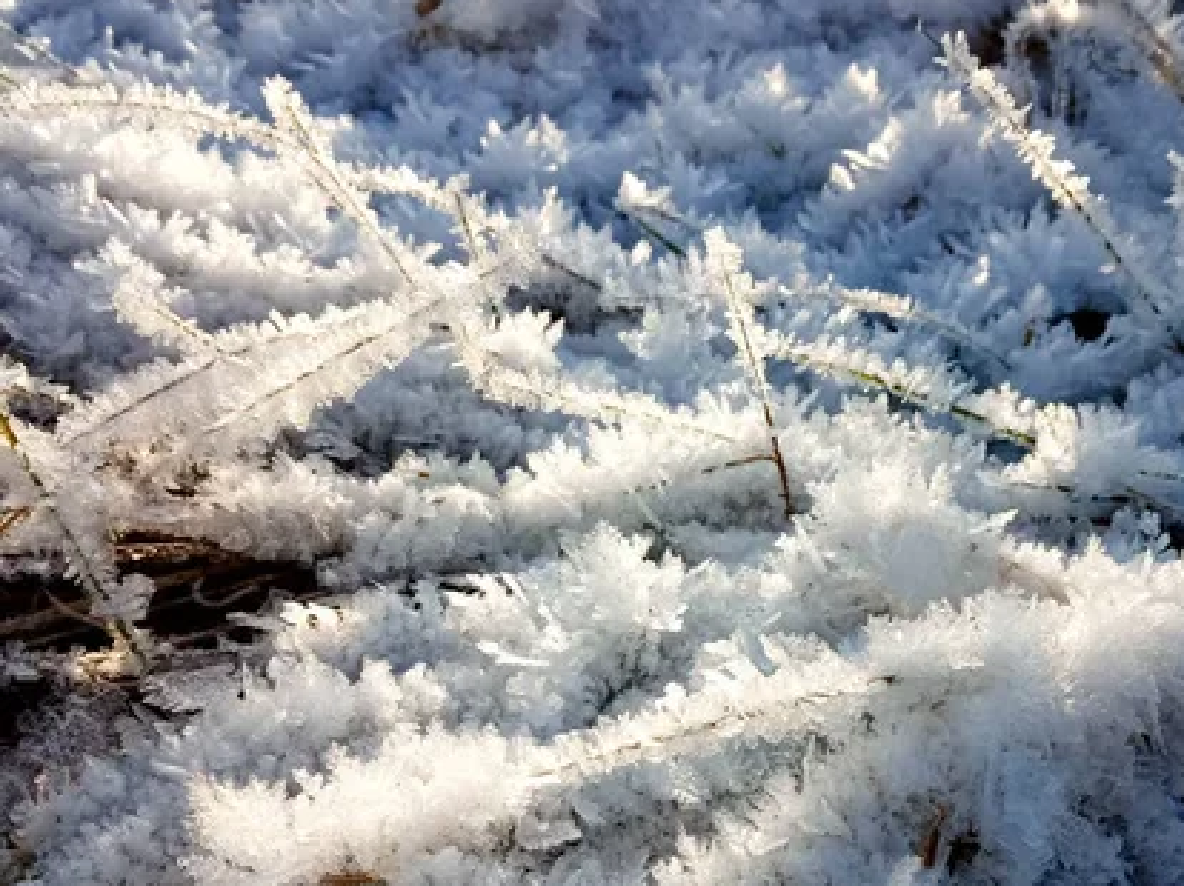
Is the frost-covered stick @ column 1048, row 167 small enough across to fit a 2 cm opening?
Yes.
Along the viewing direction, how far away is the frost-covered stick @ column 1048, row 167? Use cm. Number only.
33.2
